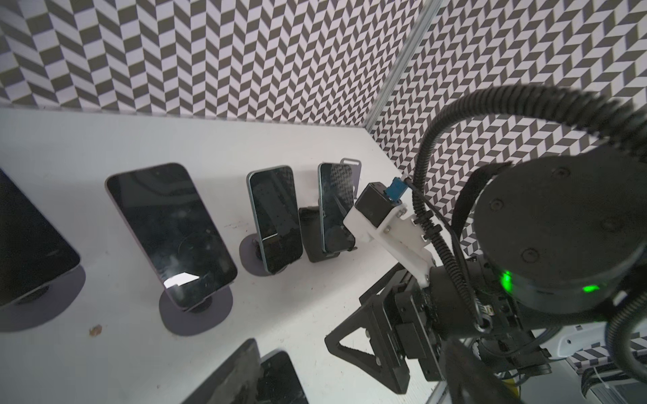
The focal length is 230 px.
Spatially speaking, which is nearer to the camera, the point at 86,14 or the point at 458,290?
the point at 458,290

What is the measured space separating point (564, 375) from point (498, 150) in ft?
1.90

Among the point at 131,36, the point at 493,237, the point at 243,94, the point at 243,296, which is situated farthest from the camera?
the point at 243,94

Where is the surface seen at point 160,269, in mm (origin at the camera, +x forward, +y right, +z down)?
(239, -198, 49)

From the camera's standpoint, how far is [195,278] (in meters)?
0.26

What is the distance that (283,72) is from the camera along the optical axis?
58.8cm

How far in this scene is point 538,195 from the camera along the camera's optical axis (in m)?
0.10

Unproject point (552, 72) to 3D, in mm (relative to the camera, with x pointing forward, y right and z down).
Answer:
(547, 494, -338)

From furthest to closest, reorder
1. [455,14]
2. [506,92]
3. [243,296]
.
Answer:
[455,14]
[243,296]
[506,92]

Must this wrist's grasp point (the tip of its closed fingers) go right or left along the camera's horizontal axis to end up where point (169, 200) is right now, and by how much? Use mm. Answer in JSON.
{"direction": "left", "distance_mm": 197}

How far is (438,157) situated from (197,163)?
69.4 cm

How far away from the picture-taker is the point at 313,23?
54.5 cm

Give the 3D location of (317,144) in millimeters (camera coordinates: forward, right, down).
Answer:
(687, -87, -214)

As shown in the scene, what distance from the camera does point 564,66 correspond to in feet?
1.74

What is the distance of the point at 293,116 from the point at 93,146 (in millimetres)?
459

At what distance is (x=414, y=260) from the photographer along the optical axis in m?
0.19

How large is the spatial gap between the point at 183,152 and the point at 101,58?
178 mm

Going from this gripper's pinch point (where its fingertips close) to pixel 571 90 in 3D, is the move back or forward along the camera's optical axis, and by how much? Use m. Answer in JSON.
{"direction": "back", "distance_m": 0.024}

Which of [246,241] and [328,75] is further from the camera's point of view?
[328,75]

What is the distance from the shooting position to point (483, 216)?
11.2 centimetres

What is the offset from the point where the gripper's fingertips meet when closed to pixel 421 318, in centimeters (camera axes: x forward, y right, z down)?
(6.7, 5.3, 1.4)

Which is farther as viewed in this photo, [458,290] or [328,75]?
[328,75]

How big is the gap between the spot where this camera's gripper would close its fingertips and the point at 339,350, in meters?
0.12

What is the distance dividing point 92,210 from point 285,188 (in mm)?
275

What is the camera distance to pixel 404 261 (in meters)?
0.19

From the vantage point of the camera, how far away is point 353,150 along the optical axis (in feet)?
2.48

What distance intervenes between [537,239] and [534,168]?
0.03m
